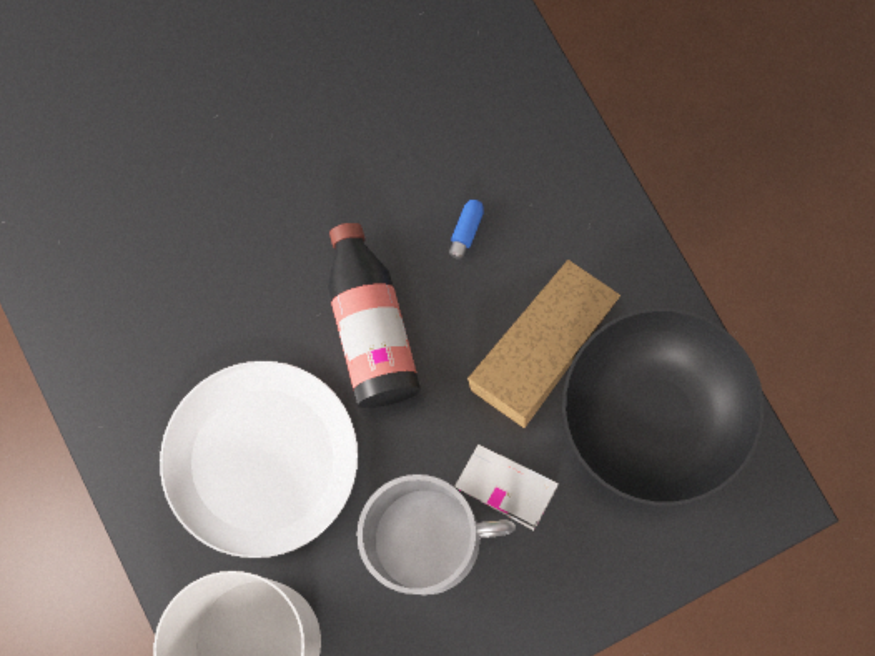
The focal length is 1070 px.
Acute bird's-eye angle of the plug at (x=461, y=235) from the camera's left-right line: 69°
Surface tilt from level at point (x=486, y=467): 21°
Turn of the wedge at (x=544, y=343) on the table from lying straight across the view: 53°
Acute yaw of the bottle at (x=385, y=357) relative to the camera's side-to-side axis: 75°
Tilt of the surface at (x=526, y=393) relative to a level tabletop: 20°
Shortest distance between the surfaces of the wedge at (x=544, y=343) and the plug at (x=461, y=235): 7.9 centimetres
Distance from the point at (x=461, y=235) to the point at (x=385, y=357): 14.4 centimetres
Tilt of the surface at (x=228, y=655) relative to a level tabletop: 0°
